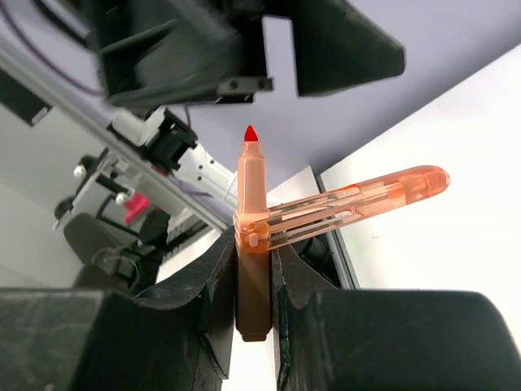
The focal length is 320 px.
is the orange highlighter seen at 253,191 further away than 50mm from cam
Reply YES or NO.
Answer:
YES
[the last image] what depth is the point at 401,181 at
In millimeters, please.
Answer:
121mm
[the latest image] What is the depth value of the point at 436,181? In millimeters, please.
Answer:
123mm
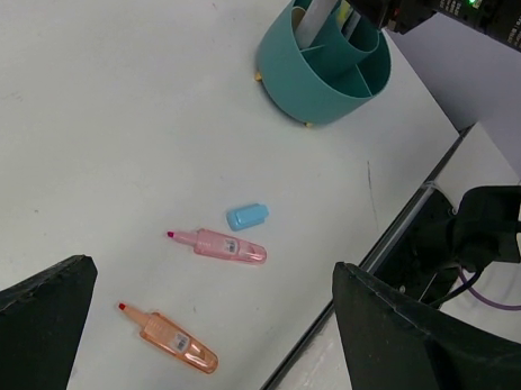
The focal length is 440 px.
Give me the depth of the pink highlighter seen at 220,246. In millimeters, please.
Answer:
461mm
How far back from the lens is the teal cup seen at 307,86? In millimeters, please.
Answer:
504mm
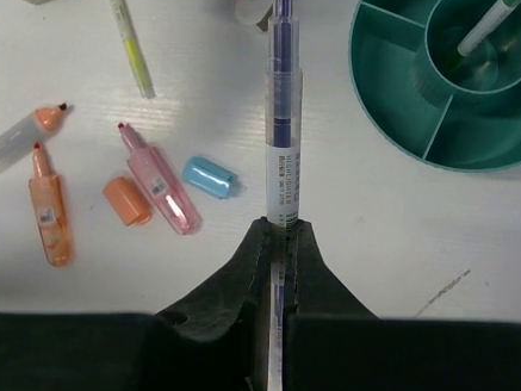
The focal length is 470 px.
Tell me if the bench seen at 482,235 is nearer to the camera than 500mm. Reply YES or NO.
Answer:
YES
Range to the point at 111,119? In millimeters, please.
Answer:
427mm
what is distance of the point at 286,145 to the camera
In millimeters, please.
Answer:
129mm
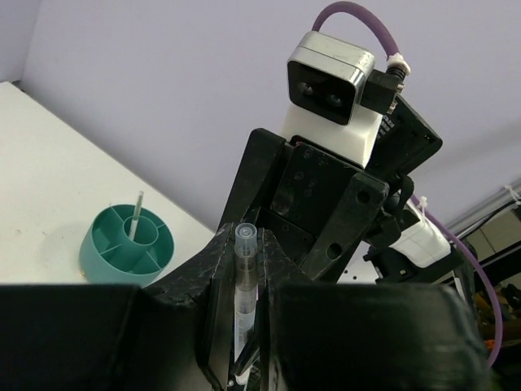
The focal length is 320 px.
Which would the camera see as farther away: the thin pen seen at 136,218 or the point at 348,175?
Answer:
the thin pen seen at 136,218
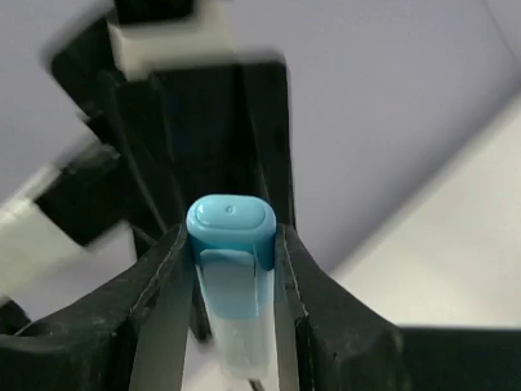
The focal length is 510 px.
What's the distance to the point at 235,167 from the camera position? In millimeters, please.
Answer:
240mm
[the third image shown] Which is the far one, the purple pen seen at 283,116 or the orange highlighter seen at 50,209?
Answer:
the orange highlighter
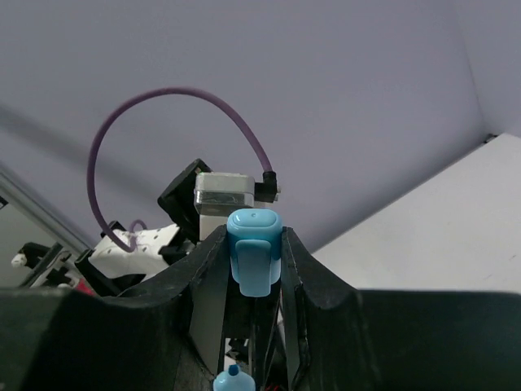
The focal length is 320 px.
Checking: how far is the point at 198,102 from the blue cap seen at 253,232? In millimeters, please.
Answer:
583mm
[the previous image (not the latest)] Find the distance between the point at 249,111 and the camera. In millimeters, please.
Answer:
231mm
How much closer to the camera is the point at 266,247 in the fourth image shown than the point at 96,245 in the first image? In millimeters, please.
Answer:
2481mm
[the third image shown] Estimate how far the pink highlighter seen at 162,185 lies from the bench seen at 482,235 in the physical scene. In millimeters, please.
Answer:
265mm
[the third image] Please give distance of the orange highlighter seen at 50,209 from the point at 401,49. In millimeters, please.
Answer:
331mm
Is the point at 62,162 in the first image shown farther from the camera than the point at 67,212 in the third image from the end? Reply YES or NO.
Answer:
YES
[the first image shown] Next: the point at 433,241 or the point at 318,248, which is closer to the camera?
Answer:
the point at 433,241
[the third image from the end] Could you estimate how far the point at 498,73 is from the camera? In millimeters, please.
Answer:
557mm
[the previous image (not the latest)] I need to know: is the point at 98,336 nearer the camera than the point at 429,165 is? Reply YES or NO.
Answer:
YES
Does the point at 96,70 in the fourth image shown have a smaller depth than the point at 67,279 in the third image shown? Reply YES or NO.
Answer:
NO
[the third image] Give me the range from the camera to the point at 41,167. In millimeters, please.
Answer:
441mm
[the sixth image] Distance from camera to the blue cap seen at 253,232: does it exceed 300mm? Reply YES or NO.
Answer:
NO
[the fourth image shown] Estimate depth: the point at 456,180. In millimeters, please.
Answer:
674mm
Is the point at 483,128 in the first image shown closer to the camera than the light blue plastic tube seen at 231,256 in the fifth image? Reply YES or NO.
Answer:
NO
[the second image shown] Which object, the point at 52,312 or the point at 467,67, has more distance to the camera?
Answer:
the point at 467,67
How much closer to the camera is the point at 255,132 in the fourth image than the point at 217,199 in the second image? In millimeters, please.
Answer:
292mm
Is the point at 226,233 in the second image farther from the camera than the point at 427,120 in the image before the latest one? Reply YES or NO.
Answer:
NO
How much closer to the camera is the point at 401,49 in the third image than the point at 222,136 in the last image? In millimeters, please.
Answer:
373mm
